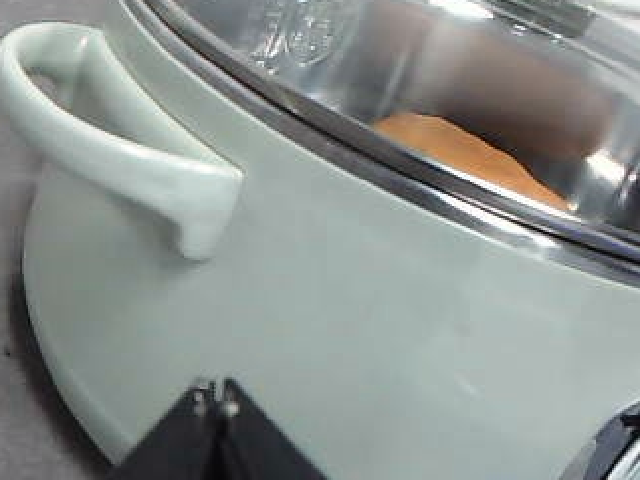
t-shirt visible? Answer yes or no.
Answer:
No.
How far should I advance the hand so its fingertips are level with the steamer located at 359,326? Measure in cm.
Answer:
Roughly 6.6 centimetres.
